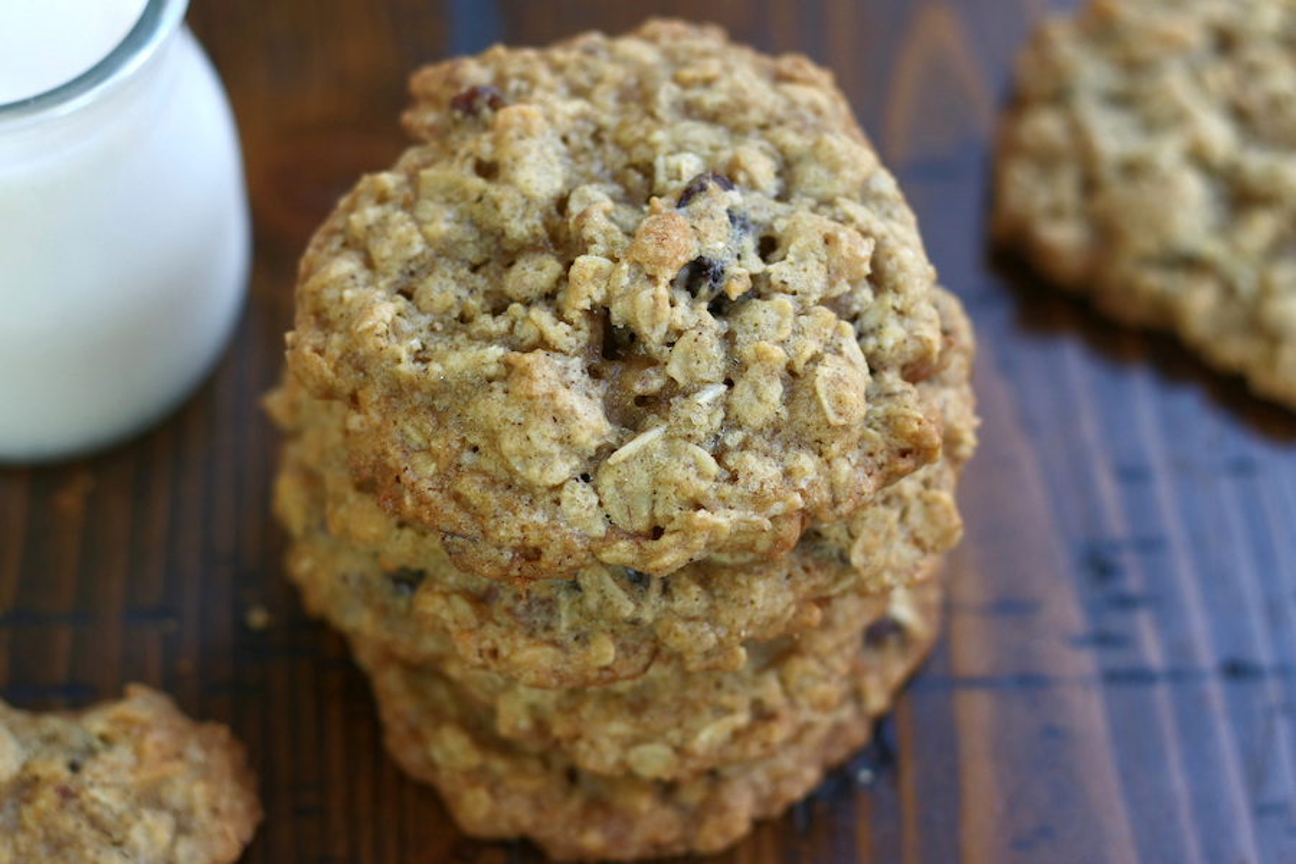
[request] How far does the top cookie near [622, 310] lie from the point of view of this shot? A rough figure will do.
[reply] It's 23 cm away.
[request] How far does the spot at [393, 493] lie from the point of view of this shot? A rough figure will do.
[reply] It's 23 cm away.
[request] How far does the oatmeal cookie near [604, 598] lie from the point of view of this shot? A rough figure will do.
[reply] It's 24 cm away.
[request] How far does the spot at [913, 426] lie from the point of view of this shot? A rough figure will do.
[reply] It's 23 cm away.
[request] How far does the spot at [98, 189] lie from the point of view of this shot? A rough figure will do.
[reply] It's 26 cm away.
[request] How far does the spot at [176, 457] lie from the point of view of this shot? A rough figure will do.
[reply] It's 31 cm away.
